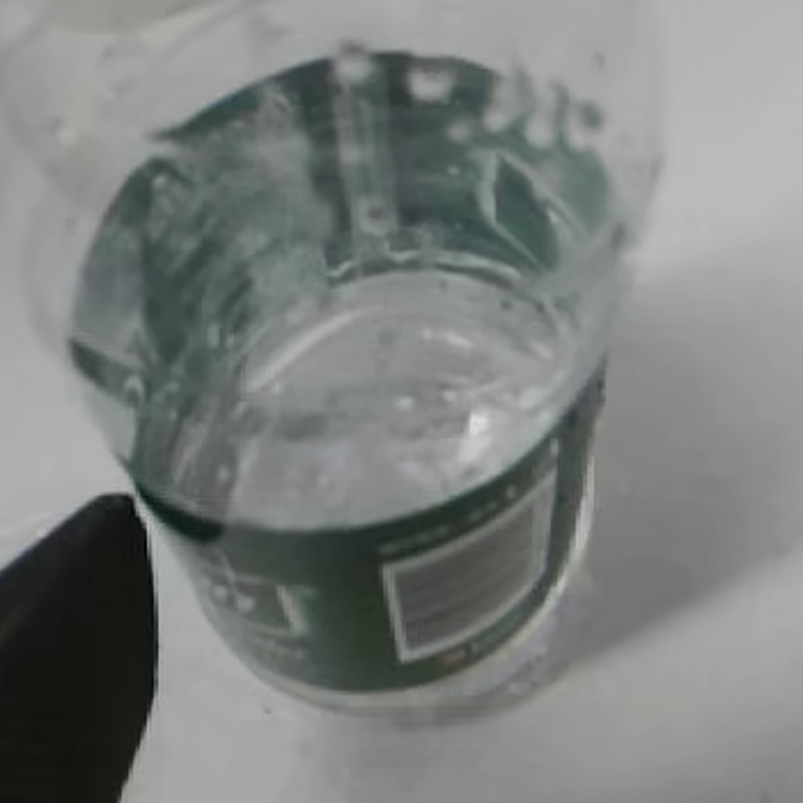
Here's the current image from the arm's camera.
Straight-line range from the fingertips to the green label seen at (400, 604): 1.2 centimetres.
